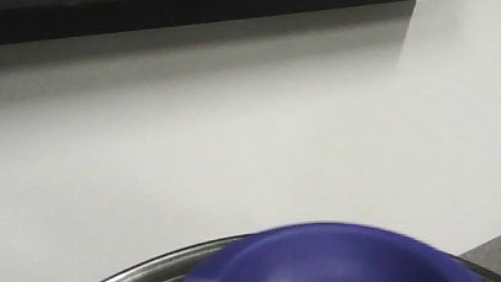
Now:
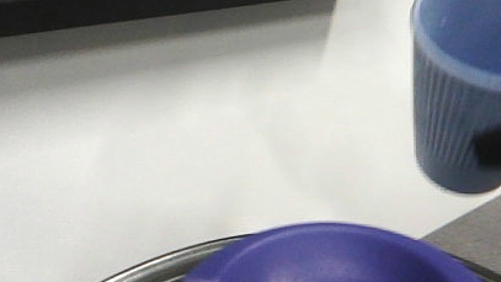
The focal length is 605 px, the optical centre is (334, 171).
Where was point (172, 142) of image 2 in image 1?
[252, 135]
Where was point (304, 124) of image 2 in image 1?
[373, 125]
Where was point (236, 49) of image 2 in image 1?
[316, 50]
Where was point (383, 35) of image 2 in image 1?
[455, 40]
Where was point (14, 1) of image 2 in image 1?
out of view
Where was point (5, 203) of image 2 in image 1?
[100, 185]
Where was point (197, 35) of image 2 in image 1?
[282, 34]
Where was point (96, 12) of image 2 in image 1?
[202, 11]
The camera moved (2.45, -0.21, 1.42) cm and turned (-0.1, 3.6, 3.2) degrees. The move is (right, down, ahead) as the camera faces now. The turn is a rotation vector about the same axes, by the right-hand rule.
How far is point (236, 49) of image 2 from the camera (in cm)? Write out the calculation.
Match in image 1: (316, 50)
Lens distortion: small
Corrected for the turn = (316, 50) rotated by (0.1, -3.6, -3.2) degrees = (271, 51)
Parallax in x = 271 − 236 = 35 px
Pixels from centre = 271 − 334 = -63 px
Depth = (focal length × move right − pixels from centre × move ahead) / parallax = (605 × 2.45 − (-63) × 1.42) / 35 = (1482.25 − (-89.46)) / 35 = 1571.71 / 35 = 44.9 cm
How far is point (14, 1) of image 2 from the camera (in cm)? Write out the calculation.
Match in image 1: out of view, so can't triangulate
Depth by eye ≈ 28.5 cm
